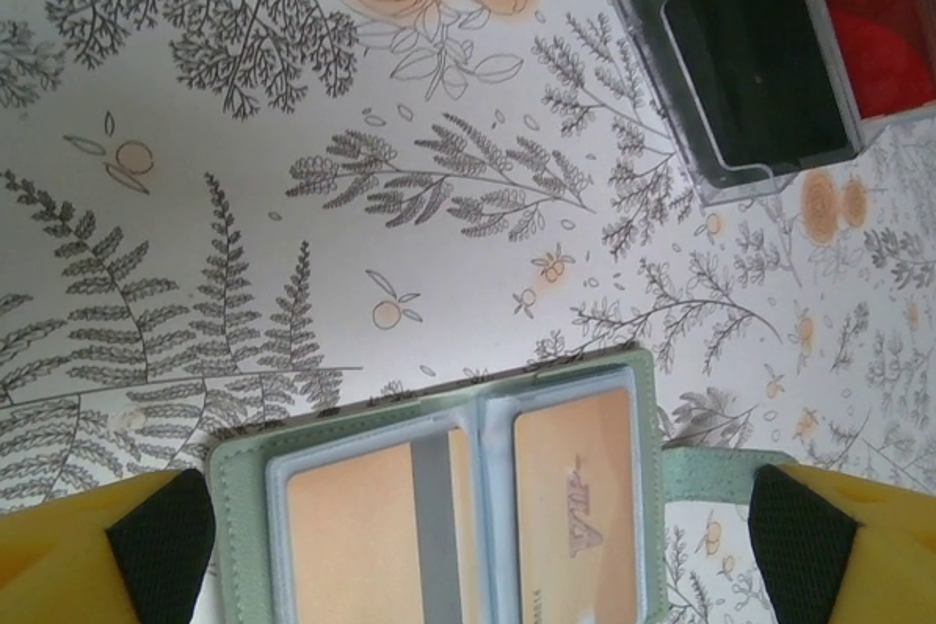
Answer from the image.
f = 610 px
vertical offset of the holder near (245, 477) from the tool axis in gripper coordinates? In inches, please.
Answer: down by 1.4 in
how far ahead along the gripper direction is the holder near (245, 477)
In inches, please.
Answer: approximately 1.6 in
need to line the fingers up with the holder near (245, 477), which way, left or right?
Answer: left
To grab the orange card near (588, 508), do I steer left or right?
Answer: right
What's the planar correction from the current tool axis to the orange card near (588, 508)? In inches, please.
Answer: right by 1.5 in; down by 3.5 in
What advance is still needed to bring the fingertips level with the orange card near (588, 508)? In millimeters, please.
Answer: approximately 80 mm
